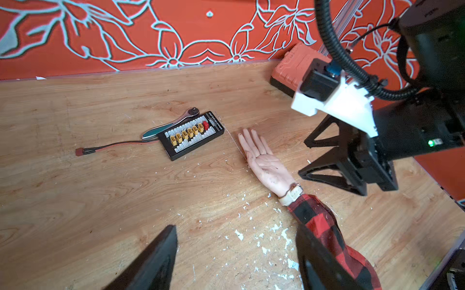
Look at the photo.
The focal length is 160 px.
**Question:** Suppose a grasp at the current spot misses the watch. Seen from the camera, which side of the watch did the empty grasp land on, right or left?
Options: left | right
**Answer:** left

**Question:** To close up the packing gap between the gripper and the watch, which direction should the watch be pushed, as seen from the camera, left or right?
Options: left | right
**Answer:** left

